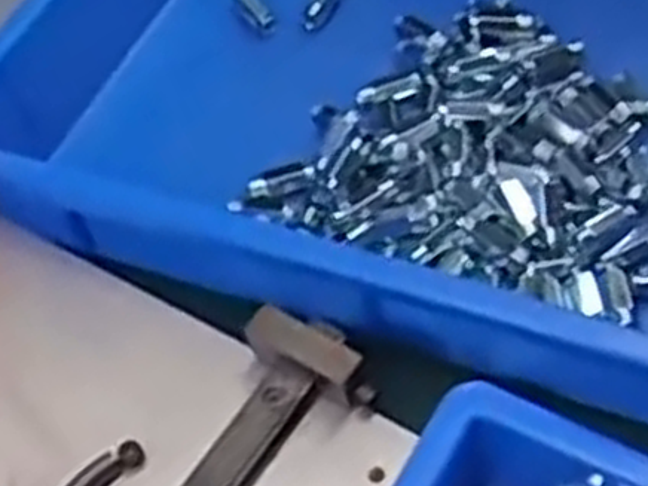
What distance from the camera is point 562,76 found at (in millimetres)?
492

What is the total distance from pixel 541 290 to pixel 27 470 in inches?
7.39

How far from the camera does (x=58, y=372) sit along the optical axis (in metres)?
0.424

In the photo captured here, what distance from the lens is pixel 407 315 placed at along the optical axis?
407 mm

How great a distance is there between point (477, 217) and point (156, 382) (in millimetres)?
129

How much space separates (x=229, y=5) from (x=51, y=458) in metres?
0.234

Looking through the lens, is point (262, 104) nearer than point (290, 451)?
No

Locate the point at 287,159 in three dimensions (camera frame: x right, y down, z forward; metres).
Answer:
(-0.015, -0.034, 0.491)

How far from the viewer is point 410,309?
39.9 centimetres

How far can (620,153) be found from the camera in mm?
465

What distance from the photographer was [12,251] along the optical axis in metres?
0.461

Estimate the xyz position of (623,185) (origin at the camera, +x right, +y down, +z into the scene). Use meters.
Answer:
(0.115, -0.022, 0.443)

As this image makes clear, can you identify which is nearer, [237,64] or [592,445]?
[592,445]

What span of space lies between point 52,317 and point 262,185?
0.320 feet

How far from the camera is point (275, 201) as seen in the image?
47.6cm

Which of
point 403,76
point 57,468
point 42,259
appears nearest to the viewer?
point 57,468

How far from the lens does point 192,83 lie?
52.0cm

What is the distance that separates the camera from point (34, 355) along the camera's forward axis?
432 mm

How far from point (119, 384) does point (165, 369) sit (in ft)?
0.053

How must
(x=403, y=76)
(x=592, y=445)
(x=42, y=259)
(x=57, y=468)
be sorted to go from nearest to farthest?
1. (x=592, y=445)
2. (x=57, y=468)
3. (x=42, y=259)
4. (x=403, y=76)

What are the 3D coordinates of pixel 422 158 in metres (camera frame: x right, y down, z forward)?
(0.038, -0.033, 0.454)

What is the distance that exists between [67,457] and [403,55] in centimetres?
22.7

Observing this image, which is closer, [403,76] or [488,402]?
[488,402]
